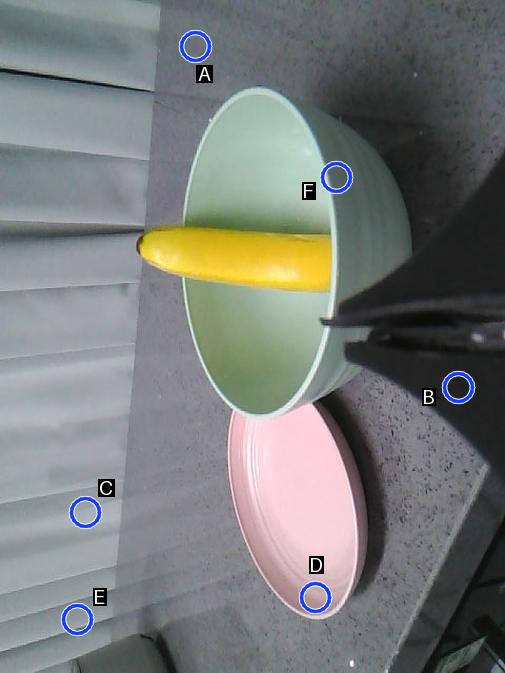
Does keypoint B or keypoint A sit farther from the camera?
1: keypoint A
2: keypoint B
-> 1: keypoint A
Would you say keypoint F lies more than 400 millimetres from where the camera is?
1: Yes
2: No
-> 2: No
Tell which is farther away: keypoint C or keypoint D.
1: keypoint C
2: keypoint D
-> 1: keypoint C
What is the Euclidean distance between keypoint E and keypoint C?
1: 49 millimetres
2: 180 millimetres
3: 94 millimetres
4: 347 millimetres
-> 4: 347 millimetres
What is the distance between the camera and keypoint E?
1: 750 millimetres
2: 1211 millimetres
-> 2: 1211 millimetres
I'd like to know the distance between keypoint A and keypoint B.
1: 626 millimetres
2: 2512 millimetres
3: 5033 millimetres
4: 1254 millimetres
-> 1: 626 millimetres
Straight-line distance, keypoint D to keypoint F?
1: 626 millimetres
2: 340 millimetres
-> 2: 340 millimetres
